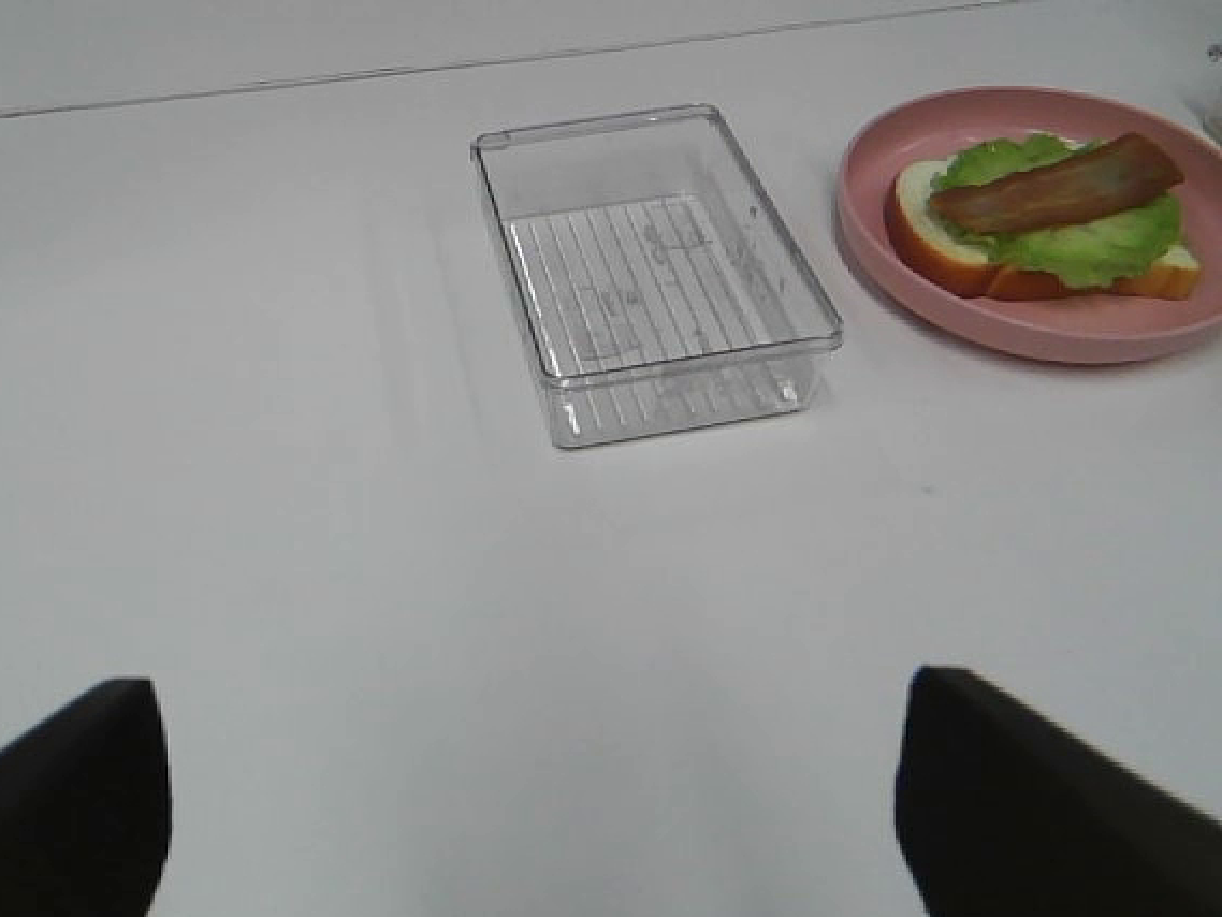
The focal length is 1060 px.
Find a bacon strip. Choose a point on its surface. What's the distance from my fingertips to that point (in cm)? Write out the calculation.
Where the fingertips would meet: at (530, 747), depth ≈ 12.1 cm
Bacon strip: at (1124, 172), depth ≈ 52.0 cm
Forward = object depth - fingertip depth = 52.0 - 12.1 = 39.9 cm
Right of the fingertips ≈ 28.9 cm
Down from the fingertips ≈ -17.5 cm
Distance = √(forward² + right² + down²) = √(39.9² + 28.9² + (-17.5)²) = 52.3 cm
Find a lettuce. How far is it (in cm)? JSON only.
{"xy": [1119, 245], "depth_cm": 51.9}
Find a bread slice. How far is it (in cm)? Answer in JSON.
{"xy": [956, 267], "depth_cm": 52.2}
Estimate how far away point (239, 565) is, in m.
0.436
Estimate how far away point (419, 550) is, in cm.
44.0
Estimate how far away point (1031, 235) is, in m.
0.521
